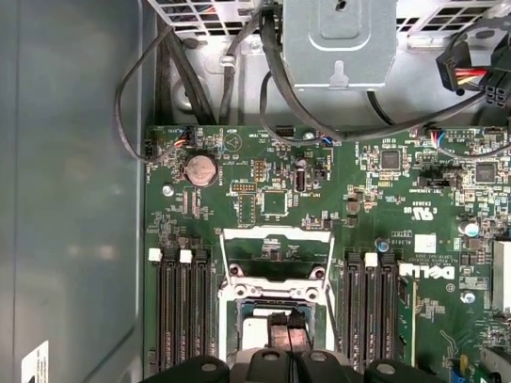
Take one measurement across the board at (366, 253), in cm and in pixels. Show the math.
Physical size ~ 21.7 cm
Edges: (146, 249), (491, 256)
Size in the image = sqrt((491 - 146)**2 + (256 - 249)**2) = 345 px
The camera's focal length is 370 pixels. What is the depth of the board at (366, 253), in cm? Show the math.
Depth = focal length * physical size / size in the image = 370 * 21.7 / 345 = 23.3 cm
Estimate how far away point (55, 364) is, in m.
0.159
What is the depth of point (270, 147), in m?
0.244
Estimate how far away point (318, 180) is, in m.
0.241
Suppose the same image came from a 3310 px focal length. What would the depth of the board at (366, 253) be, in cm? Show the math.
Depth = focal length * physical size / size in the image = 3310 * 21.7 / 345 = 208.2 cm
